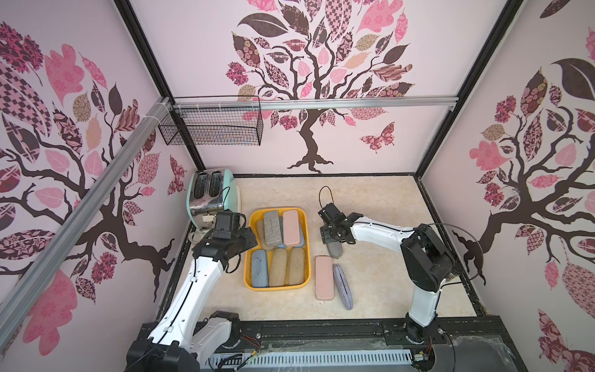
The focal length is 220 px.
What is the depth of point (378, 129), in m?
1.087
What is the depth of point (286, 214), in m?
0.991
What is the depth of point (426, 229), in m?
0.521
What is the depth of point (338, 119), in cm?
104.0
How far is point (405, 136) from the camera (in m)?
1.132
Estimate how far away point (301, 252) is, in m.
0.912
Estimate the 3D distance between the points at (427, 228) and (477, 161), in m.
0.565
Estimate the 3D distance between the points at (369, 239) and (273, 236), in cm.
42.1
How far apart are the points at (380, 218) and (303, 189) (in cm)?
40.7
